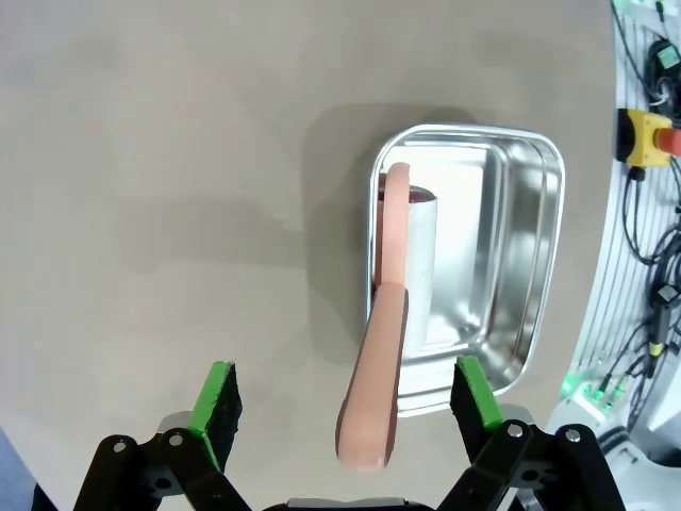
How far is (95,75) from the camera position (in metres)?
0.185

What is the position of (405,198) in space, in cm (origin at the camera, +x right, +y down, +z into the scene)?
(3.4, -3.2, 19.3)

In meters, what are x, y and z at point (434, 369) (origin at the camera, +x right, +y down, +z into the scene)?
(0.073, 0.083, 0.284)

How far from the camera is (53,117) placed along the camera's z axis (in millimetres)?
186

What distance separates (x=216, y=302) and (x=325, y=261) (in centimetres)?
7.9

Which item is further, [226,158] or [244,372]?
[244,372]

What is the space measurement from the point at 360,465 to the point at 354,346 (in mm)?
173

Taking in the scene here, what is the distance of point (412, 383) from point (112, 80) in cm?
29.1

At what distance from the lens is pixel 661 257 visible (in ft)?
1.741

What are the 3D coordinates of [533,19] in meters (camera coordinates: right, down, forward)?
(0.145, -0.181, 0.224)

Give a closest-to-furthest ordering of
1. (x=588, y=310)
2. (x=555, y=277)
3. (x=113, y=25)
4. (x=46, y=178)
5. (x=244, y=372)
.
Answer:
(x=113, y=25)
(x=46, y=178)
(x=244, y=372)
(x=555, y=277)
(x=588, y=310)

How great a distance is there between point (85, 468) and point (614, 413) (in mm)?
763

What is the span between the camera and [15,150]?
0.609ft

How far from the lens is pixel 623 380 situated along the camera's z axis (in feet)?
1.772

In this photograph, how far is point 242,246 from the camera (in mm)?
243

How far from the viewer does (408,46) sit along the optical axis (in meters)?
0.219

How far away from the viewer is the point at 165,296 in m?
0.243

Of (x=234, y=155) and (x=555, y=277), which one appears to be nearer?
(x=234, y=155)

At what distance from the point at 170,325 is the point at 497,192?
25.1 cm

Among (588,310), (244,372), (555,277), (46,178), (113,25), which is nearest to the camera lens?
(113,25)

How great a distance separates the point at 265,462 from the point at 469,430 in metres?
0.263

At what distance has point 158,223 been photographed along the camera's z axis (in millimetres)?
226

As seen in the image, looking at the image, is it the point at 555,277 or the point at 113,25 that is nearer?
the point at 113,25
